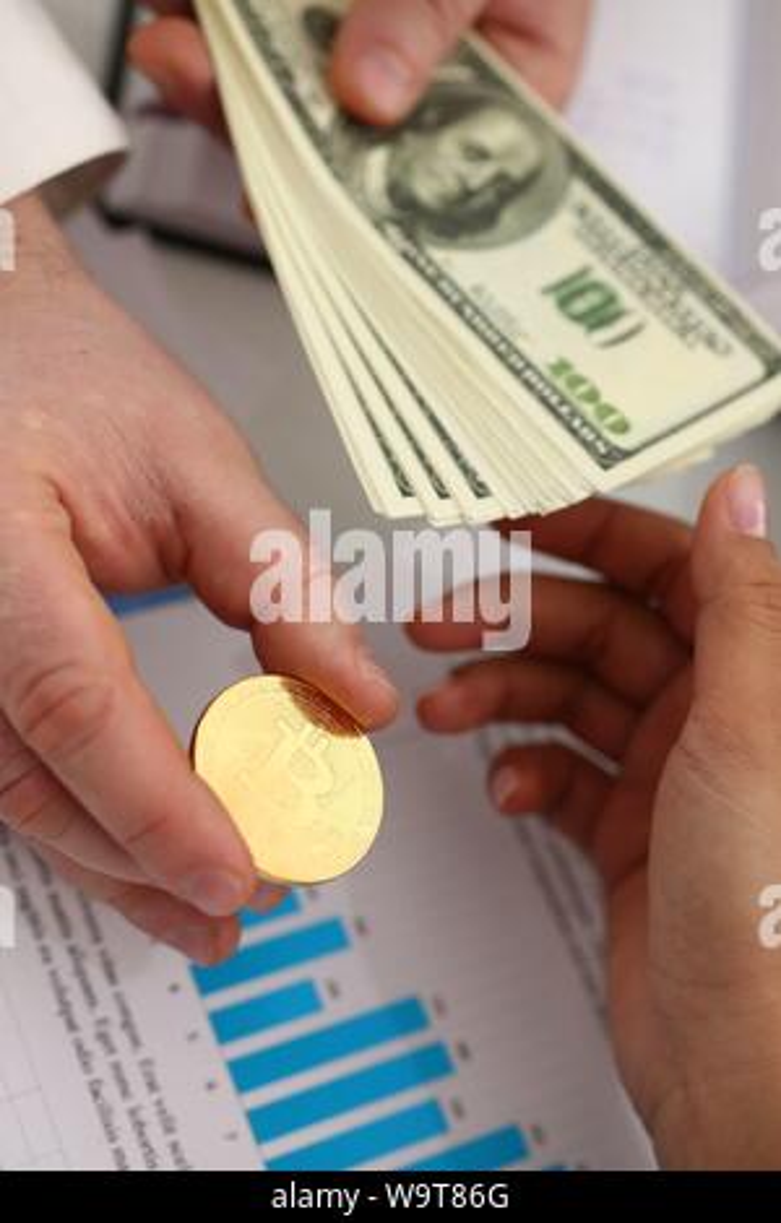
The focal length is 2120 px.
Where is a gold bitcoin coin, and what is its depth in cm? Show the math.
Location: (292, 779)
Edge pixels: (235, 685), (350, 870)
Size in pixels = √((350 - 235)² + (870 - 685)²) = 218 px
True size ≈ 3.9 cm
Distance = focal length × true size / size in pixels = 2120 × 3.9 / 218 = 37.9 cm
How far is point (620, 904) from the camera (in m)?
0.446
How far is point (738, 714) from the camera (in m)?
0.397
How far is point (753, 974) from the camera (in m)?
0.396
